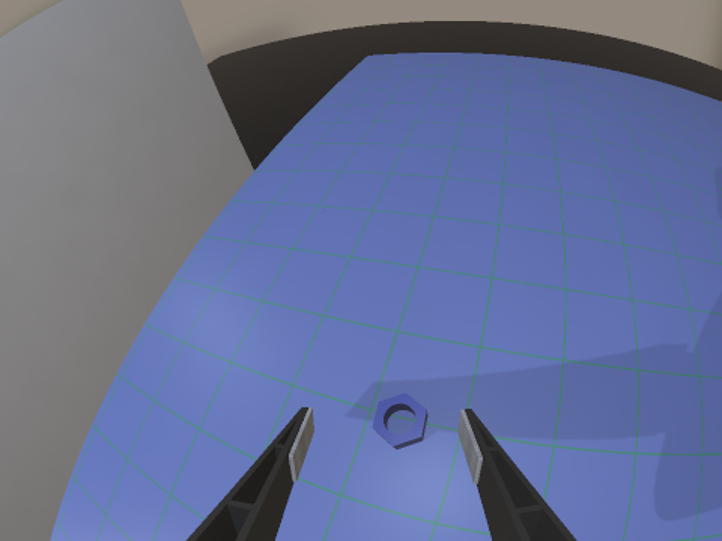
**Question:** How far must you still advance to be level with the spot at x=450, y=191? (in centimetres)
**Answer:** 10.4 cm

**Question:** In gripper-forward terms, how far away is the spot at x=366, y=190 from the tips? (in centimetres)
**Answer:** 11.8 cm

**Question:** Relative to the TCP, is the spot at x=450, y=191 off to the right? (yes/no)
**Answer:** Yes

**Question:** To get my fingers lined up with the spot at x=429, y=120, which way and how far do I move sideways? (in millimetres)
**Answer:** 36 mm right

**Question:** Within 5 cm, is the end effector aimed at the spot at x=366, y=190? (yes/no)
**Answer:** No

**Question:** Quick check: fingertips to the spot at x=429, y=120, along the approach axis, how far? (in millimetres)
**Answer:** 177 mm

